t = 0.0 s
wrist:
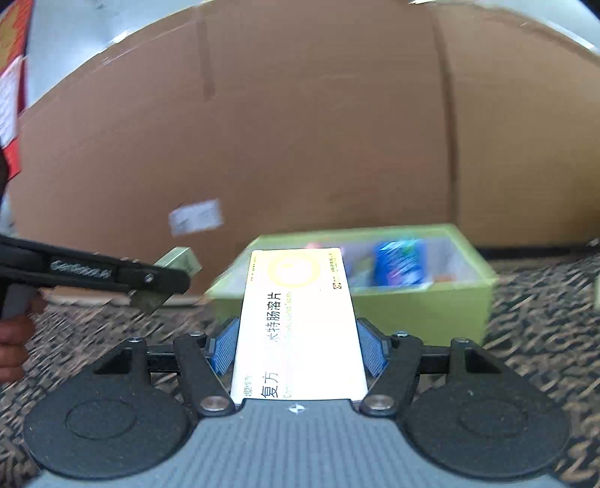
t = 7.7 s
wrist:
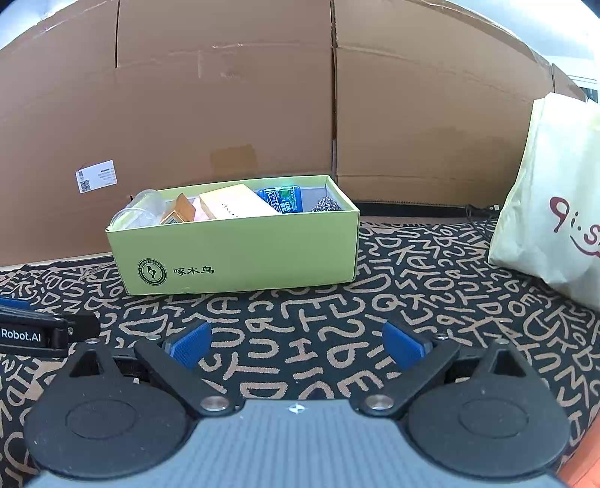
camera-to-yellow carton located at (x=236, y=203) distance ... 34.9 centimeters
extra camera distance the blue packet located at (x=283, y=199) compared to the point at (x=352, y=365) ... 15.0 centimeters
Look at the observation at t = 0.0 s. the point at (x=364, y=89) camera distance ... 33.3 centimeters
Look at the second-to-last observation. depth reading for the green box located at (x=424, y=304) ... 23.9 centimeters
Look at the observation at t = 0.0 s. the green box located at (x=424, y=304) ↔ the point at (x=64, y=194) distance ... 68.1 centimeters
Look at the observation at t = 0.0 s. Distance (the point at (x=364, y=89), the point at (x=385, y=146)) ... 8.8 centimeters
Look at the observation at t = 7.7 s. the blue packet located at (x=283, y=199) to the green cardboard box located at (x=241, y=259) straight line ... 12.4 centimeters
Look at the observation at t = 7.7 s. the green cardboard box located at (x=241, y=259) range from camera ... 26.7 centimeters
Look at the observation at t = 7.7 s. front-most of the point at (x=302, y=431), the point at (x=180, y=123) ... the point at (x=302, y=431)
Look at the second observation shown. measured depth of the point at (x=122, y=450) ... 3.4 centimeters
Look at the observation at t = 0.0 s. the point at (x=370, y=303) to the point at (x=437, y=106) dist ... 30.5 centimeters
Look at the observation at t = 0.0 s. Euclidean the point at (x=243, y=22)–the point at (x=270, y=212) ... 30.6 centimeters
